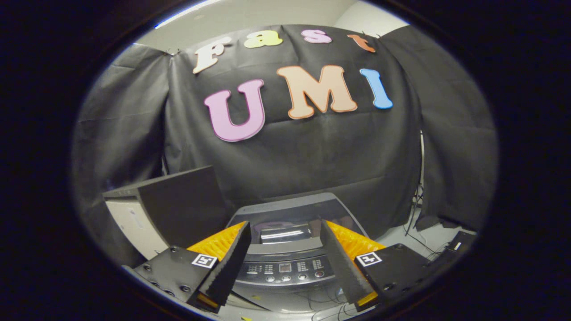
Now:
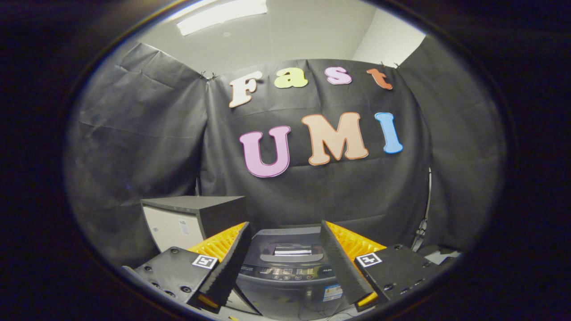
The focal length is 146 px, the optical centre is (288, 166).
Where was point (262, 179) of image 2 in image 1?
[235, 143]
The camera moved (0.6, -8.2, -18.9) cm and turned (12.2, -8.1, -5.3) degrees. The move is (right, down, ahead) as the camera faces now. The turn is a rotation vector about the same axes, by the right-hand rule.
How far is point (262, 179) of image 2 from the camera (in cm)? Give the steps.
Same point in image 1: (235, 143)
Lens distortion: small
With the camera's turn undone = (235, 143) rotated by (-12.2, 8.1, 5.3) degrees = (259, 171)
Disparity in y = 171 - 179 = -8 px, too small to triangulate
Depth: about 72.4 cm
